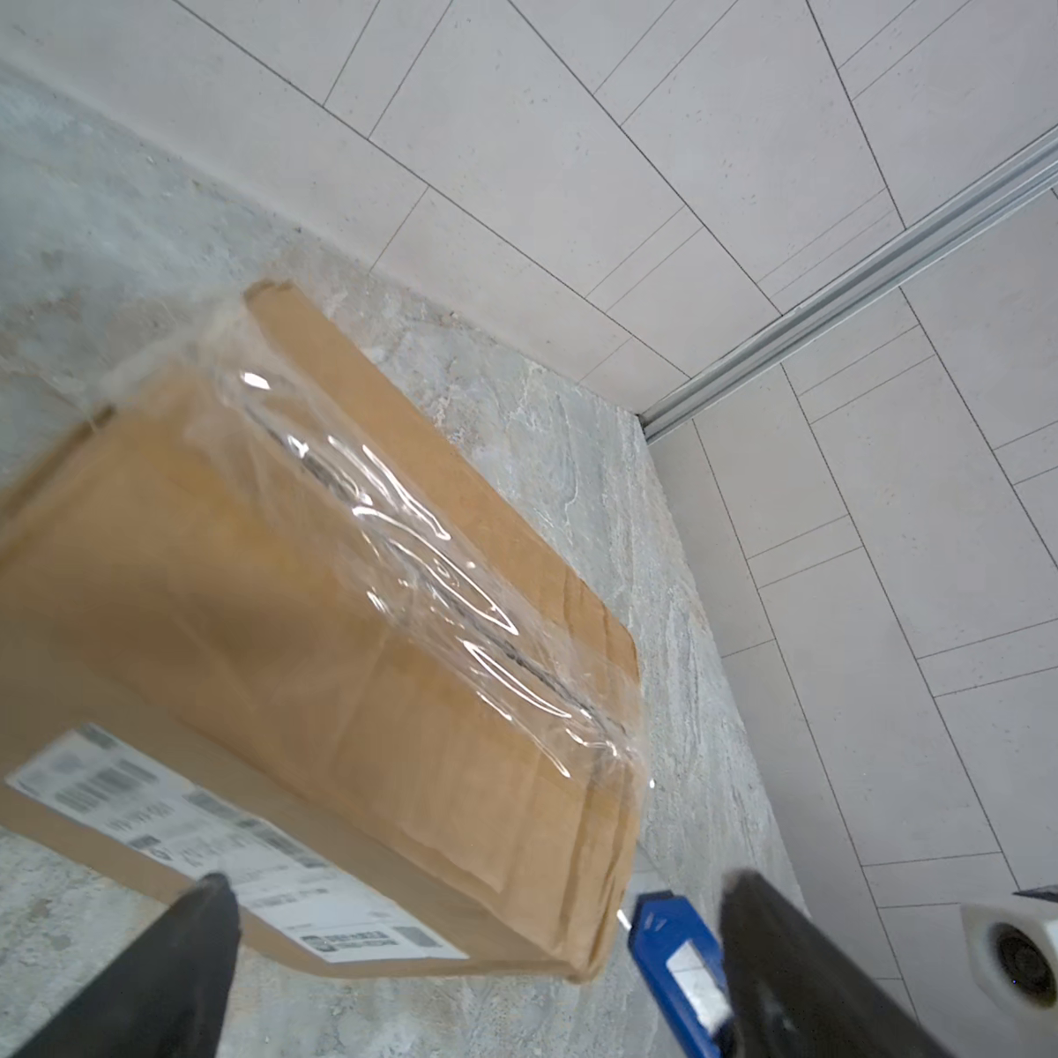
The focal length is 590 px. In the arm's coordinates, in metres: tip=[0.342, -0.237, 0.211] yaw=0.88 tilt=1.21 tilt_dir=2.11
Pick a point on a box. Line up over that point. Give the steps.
Box: pixel (268, 663)
Spot straight below the gripper: (106, 968)
Error right in the picture ≈ -0.022 m, ignoring height (the point only appears right of the landing spot because of the viewpoint)
Error up in the picture ≈ 0.050 m
Picture right, in the arm's axes = (cos(yaw), sin(yaw)) = (cos(0.88), sin(0.88)) = (0.637, 0.771)
Picture up, in the arm's axes = (-sin(yaw), cos(yaw)) = (-0.771, 0.637)
Move = error right * picture right + error up * picture up = -0.022 * (0.637, 0.771) + 0.050 * (-0.771, 0.637) = (-0.053, 0.015) m
New position = tip + move = (0.342, -0.237) + (-0.053, 0.015) = (0.289, -0.222) m
Distance to move = sqrt((-0.053)^2 + 0.015^2) = 0.055 m
Already lined up (within 0.02 m)? 0.055 >= 0.02, so no
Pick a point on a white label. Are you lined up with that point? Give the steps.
White label: pixel (103, 784)
Spot straight below the gripper: (106, 968)
Error right in the picture ≈ -0.037 m
Error up in the picture ≈ 0.034 m
Picture right, in the arm's axes = (cos(yaw), sin(yaw)) = (cos(0.88), sin(0.88)) = (0.637, 0.771)
Picture up, in the arm's axes = (-sin(yaw), cos(yaw)) = (-0.771, 0.637)
Move = error right * picture right + error up * picture up = -0.037 * (0.637, 0.771) + 0.034 * (-0.771, 0.637) = (-0.050, -0.007) m
New position = tip + move = (0.342, -0.237) + (-0.050, -0.007) = (0.292, -0.244) m
Distance to move = sqrt((-0.050)^2 + (-0.007)^2) = 0.050 m
Lined up (within 0.02 m)? 0.050 >= 0.02, so no
